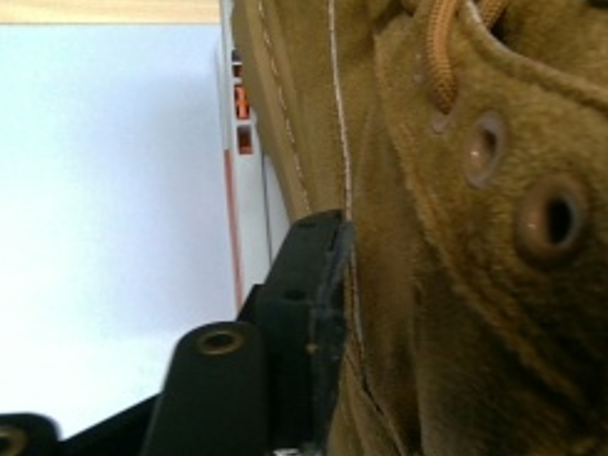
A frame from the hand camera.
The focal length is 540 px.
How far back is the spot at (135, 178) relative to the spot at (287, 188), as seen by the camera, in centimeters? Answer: 19.3 centimetres
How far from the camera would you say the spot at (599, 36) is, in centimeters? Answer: 6.6 centimetres
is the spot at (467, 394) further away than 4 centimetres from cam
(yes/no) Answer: yes
